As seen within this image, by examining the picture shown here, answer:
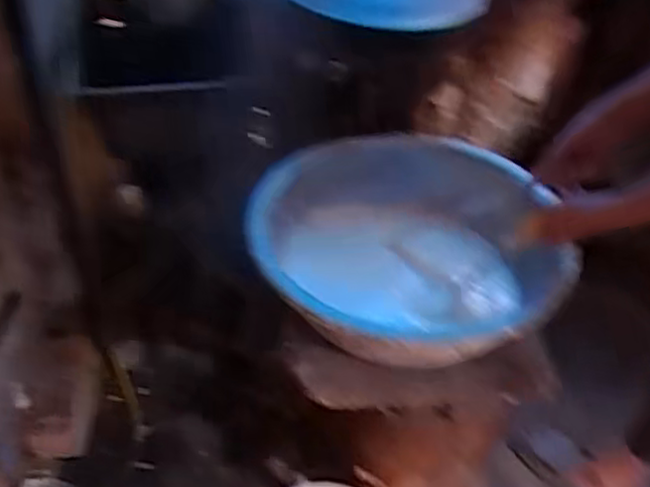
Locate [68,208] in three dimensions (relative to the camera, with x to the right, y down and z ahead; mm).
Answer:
(-606, -82, 1687)

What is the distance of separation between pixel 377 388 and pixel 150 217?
939 millimetres

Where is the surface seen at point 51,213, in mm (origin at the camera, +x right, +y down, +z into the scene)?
(-629, -68, 1638)

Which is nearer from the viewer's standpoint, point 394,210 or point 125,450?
point 394,210

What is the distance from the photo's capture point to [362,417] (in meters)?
1.257

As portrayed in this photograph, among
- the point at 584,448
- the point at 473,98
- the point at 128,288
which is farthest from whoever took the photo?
the point at 473,98

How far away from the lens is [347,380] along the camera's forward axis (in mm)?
1181

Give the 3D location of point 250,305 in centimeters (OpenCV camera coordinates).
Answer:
(-17.4, 14.6, 166.6)

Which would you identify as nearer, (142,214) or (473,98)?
(142,214)

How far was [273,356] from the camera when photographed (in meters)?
1.664

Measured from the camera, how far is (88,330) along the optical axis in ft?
6.002

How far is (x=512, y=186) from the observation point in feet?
4.200

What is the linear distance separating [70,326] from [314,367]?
2.863ft

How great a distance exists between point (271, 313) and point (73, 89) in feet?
2.262

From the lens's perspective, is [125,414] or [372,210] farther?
[125,414]

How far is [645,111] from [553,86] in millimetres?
1236

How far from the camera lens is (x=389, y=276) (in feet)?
4.509

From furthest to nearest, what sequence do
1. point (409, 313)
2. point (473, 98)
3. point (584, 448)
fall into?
point (473, 98)
point (584, 448)
point (409, 313)

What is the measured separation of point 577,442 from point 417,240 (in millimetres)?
650

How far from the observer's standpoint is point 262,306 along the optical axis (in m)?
1.638

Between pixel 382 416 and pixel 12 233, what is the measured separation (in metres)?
0.882

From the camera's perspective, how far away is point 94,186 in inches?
68.40

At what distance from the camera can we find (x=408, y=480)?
1245mm
